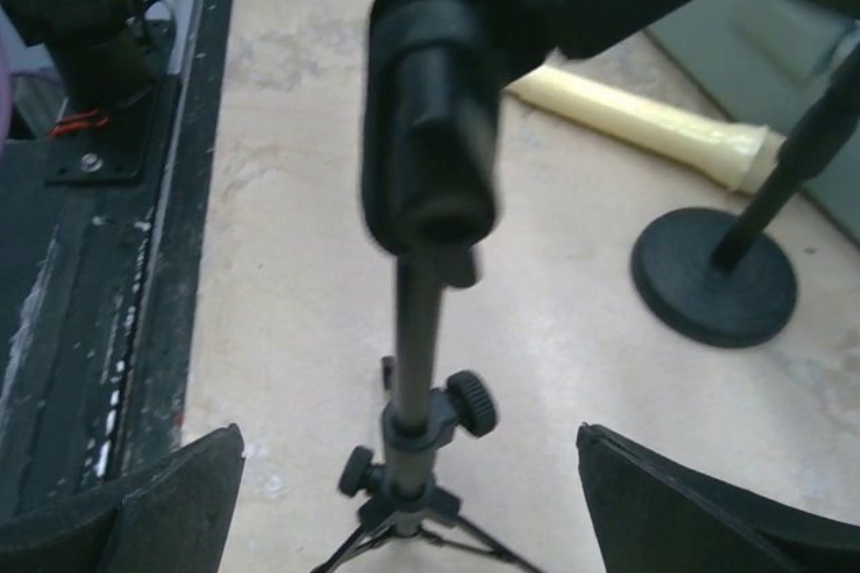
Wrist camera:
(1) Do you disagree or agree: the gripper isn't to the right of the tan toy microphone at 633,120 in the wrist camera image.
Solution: Agree
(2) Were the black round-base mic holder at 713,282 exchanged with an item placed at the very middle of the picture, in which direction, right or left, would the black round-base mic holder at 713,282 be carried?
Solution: Left
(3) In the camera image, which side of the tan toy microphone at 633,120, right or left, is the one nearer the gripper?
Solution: Left
